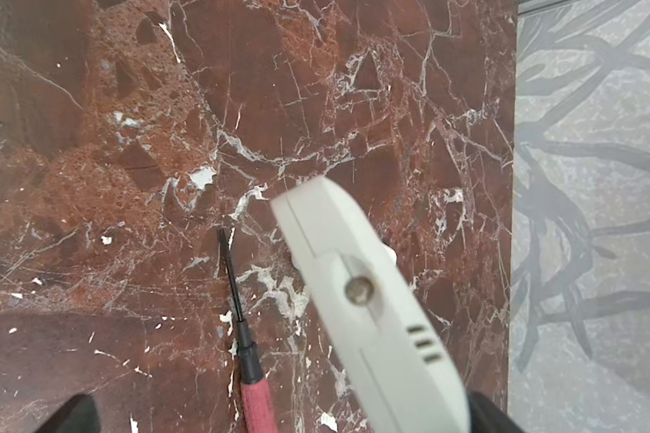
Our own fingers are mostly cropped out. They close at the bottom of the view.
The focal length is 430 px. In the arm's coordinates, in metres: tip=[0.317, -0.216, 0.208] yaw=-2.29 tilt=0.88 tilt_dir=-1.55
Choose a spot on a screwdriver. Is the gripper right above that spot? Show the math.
Screwdriver: pixel (253, 381)
Going straight down, the gripper lands at: (38, 294)
Gap right in the picture ~ 0.139 m
Gap up in the picture ~ -0.074 m
Picture right, in the arm's axes = (cos(yaw), sin(yaw)) = (cos(-2.29), sin(-2.29)) = (-0.659, -0.752)
Picture up, in the arm's axes = (-sin(yaw), cos(yaw)) = (0.752, -0.659)
Move = gap right * picture right + gap up * picture up = 0.139 * (-0.659, -0.752) + (-0.074) * (0.752, -0.659) = (-0.147, -0.056) m
New position = tip + move = (0.317, -0.216) + (-0.147, -0.056) = (0.170, -0.272) m
Length of the move = sqrt((-0.147)**2 + (-0.056)**2) = 0.157 m
Lined up (within 0.02 m)? 0.157 >= 0.02, so no
